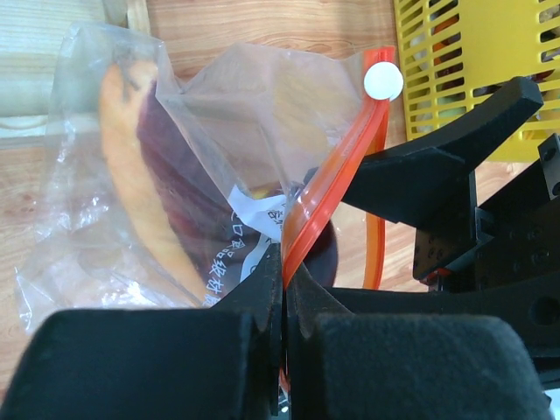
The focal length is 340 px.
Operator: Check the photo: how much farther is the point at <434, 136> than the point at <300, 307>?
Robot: about 3.6 inches
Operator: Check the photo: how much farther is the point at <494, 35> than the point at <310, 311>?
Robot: about 9.1 inches
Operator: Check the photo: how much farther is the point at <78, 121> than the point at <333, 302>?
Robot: about 8.4 inches
